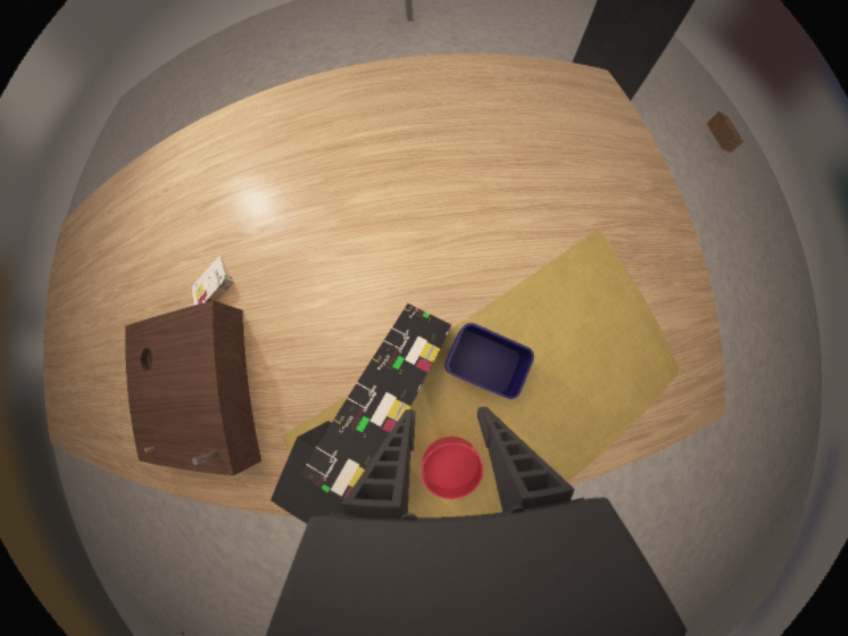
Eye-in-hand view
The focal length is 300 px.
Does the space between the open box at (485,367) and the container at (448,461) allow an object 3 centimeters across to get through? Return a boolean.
true

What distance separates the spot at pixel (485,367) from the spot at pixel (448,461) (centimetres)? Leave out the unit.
12

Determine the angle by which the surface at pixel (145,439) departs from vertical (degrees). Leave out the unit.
90

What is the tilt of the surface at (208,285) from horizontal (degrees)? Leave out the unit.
18

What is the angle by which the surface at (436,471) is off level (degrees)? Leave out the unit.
0

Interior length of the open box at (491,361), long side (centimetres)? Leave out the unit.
8

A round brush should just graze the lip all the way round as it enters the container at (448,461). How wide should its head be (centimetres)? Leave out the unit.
7

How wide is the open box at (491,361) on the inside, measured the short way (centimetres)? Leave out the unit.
5

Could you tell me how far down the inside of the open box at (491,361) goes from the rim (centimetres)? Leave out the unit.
5

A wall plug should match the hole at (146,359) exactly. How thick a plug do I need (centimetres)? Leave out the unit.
3

